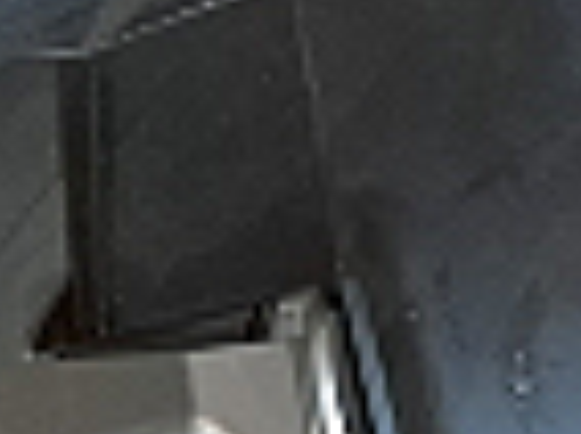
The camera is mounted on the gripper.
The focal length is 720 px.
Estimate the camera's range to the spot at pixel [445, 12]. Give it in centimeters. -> The camera is 44.5 cm from the spot at pixel [445, 12].
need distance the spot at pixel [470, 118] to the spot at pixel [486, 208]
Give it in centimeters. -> Around 5.5 cm.
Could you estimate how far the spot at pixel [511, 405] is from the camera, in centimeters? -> Estimated at 37.5 cm.
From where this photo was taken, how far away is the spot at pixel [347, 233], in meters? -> Depth: 0.426 m.
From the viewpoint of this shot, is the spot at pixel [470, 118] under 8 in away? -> No
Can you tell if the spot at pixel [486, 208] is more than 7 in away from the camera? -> Yes
